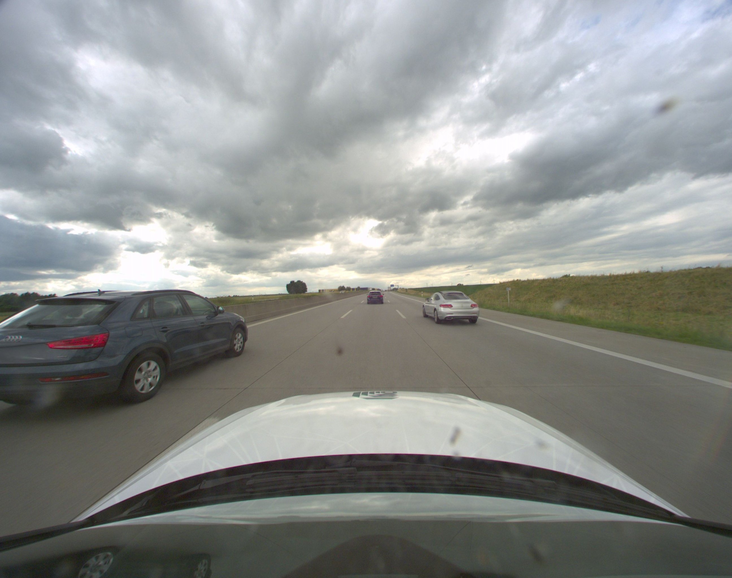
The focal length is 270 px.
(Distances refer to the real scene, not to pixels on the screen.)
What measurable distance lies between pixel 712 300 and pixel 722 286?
269cm

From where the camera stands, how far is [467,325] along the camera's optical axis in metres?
11.1

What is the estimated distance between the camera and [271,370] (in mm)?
5274

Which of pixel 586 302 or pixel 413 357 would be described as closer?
pixel 413 357

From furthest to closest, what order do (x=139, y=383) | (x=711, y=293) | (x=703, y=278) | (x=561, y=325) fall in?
(x=703, y=278)
(x=711, y=293)
(x=561, y=325)
(x=139, y=383)

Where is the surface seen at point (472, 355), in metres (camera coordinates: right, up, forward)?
(2.31, -1.54, 6.23)

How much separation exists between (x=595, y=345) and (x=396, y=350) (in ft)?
16.8

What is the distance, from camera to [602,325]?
1012cm

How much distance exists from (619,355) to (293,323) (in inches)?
447

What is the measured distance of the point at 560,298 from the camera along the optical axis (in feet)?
125

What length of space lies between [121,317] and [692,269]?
43.8 metres

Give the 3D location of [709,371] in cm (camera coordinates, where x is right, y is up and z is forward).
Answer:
(591, -145, 479)

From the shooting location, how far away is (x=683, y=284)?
2637cm

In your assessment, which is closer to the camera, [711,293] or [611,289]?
[711,293]

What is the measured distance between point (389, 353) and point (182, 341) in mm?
4140

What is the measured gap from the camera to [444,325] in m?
10.8

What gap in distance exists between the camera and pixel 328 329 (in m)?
10.8

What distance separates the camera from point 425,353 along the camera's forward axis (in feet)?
21.2

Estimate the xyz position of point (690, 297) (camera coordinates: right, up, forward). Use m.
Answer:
(27.85, -0.88, 23.92)

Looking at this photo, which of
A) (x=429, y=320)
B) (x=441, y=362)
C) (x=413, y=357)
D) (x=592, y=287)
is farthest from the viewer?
(x=592, y=287)

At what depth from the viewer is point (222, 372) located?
16.9ft

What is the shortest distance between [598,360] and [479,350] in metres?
2.27

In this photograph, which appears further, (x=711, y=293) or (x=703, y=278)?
(x=703, y=278)
